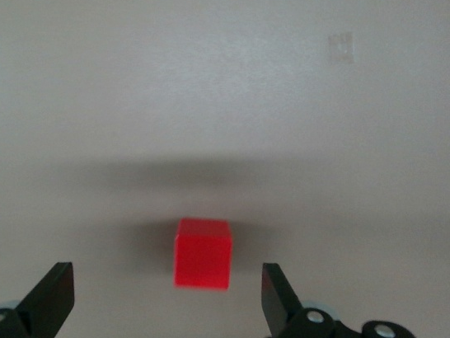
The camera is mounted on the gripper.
The red cube @ (202, 253) lies roughly 12 cm from the fingertips.
